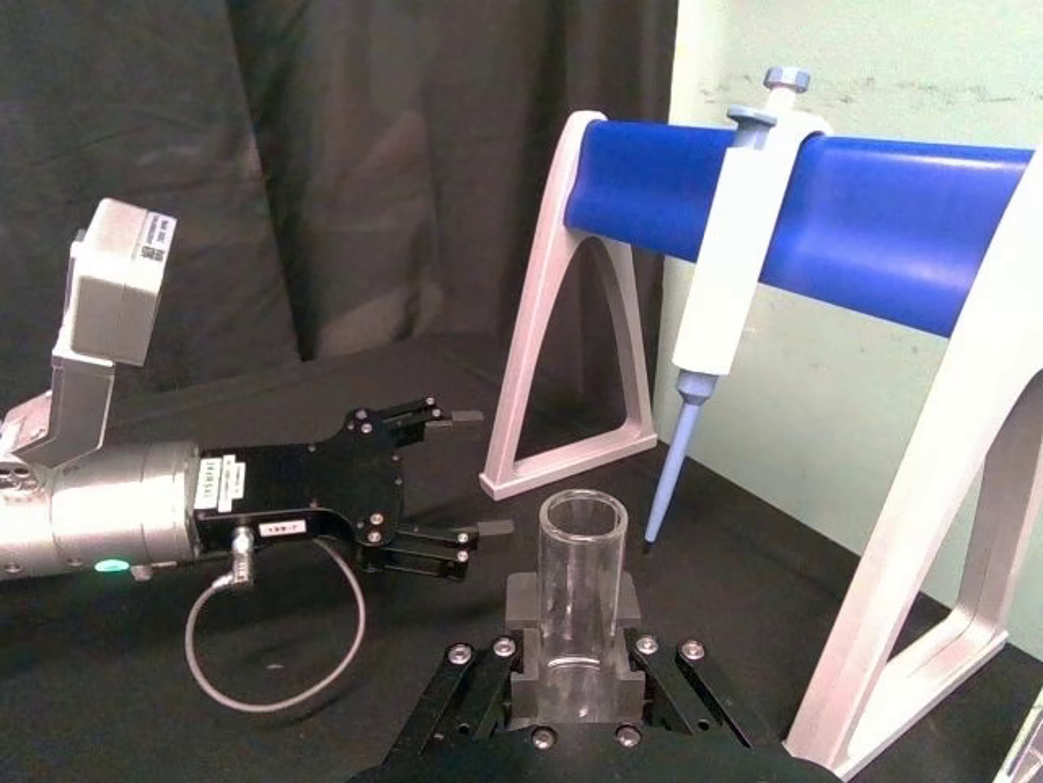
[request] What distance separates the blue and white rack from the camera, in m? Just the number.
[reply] 0.243
